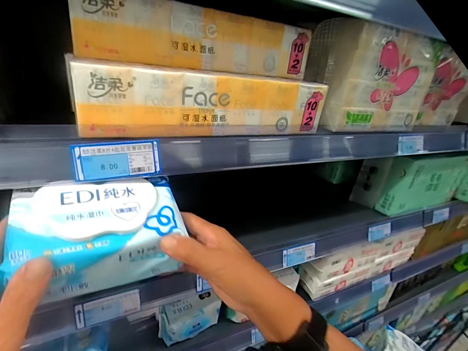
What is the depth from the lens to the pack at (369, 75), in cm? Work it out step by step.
Edge pixels: (304, 75), (433, 75)
Actual size across the view ≈ 22.5 cm
Size in pixels = 433 - 304 = 129 px
Focal length ≈ 260 px
Depth = focal length · actual size / size in pixels = 260 · 22.5 / 129 = 45.3 cm
